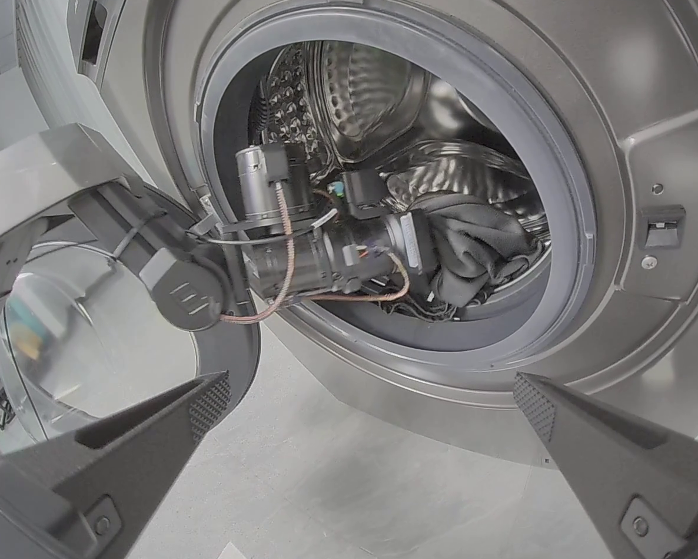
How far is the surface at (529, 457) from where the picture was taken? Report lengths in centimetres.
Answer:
The depth of the surface at (529, 457) is 38.0 cm.
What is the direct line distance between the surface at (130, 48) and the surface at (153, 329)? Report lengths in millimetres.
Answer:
The estimated distance from the surface at (153, 329) to the surface at (130, 48) is 312 mm.
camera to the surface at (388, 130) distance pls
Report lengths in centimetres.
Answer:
In camera coordinates, the surface at (388, 130) has a depth of 45.5 cm.
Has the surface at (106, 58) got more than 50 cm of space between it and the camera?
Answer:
No.
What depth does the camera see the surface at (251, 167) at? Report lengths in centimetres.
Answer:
Looking through the camera, the surface at (251, 167) is about 20.6 cm away.
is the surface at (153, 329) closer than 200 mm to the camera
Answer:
No.
